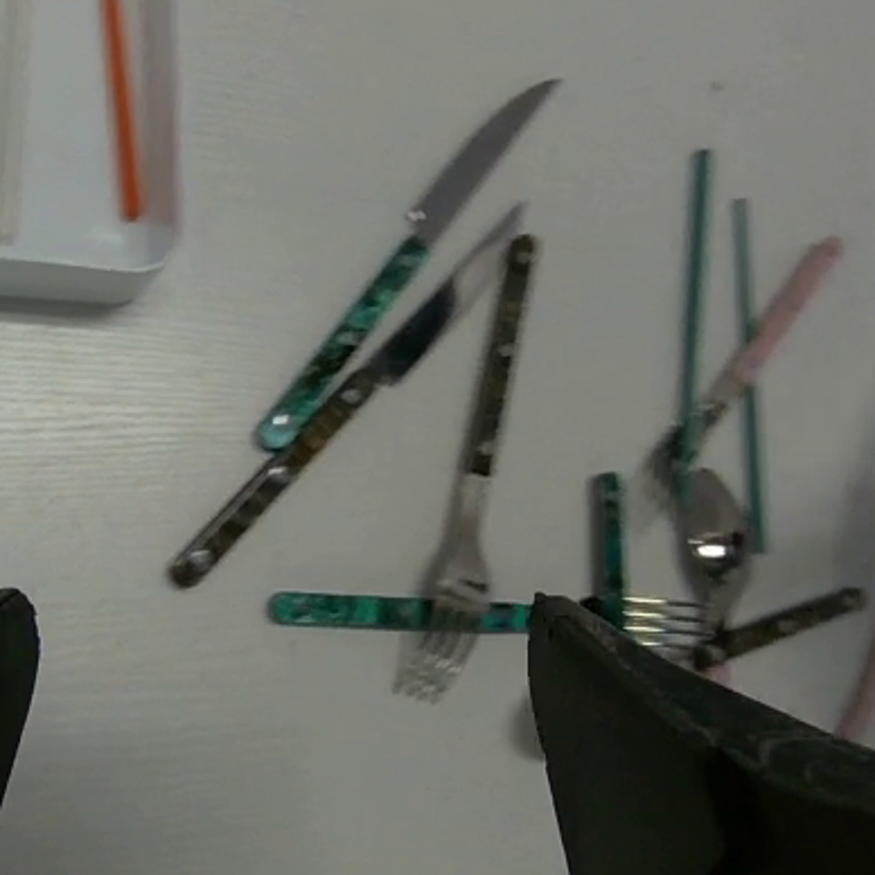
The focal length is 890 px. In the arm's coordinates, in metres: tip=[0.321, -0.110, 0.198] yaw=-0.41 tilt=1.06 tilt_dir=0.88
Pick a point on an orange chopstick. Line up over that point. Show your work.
Orange chopstick: at (118, 71)
Spot straight below the gripper: (73, 611)
Offset right in the picture ≈ 0.009 m
Offset up in the picture ≈ 0.203 m
Picture right, in the arm's axes = (cos(yaw), sin(yaw)) = (cos(-0.41), sin(-0.41)) = (0.917, -0.399)
Picture up, in the arm's axes = (-sin(yaw), cos(yaw)) = (0.399, 0.917)
Move = offset right · picture right + offset up · picture up = 0.009 · (0.917, -0.399) + 0.203 · (0.399, 0.917) = (0.089, 0.183) m
New position = tip + move = (0.321, -0.110) + (0.089, 0.183) = (0.410, 0.073) m
Length of the move = √(0.089² + 0.183²) = 0.203 m
Lined up to begin with (within 0.02 m)? 0.203 ≥ 0.02, so no
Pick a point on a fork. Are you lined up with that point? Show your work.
Fork: at (458, 585)
Spot straight below the gripper: (73, 611)
Offset right in the picture ≈ 0.152 m
Offset up in the picture ≈ 0.011 m
Picture right, in the arm's axes = (cos(yaw), sin(yaw)) = (cos(-0.41), sin(-0.41)) = (0.917, -0.399)
Picture up, in the arm's axes = (-sin(yaw), cos(yaw)) = (0.399, 0.917)
Move = offset right · picture right + offset up · picture up = 0.152 · (0.917, -0.399) + 0.011 · (0.399, 0.917) = (0.144, -0.051) m
New position = tip + move = (0.321, -0.110) + (0.144, -0.051) = (0.465, -0.161) m
Length of the move = √(0.144² + (-0.051)²) = 0.153 m
Lined up (within 0.02 m)? 0.153 ≥ 0.02, so no
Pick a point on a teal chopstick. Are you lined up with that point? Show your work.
Teal chopstick: at (740, 206)
Spot straight below the gripper: (73, 611)
Offset right in the picture ≈ 0.338 m
Offset up in the picture ≈ 0.213 m
Picture right, in the arm's axes = (cos(yaw), sin(yaw)) = (cos(-0.41), sin(-0.41)) = (0.917, -0.399)
Picture up, in the arm's axes = (-sin(yaw), cos(yaw)) = (0.399, 0.917)
Move = offset right · picture right + offset up · picture up = 0.338 · (0.917, -0.399) + 0.213 · (0.399, 0.917) = (0.395, 0.060) m
New position = tip + move = (0.321, -0.110) + (0.395, 0.060) = (0.716, -0.050) m
Length of the move = √(0.395² + 0.060²) = 0.400 m
Lined up (within 0.02 m)? 0.400 ≥ 0.02, so no
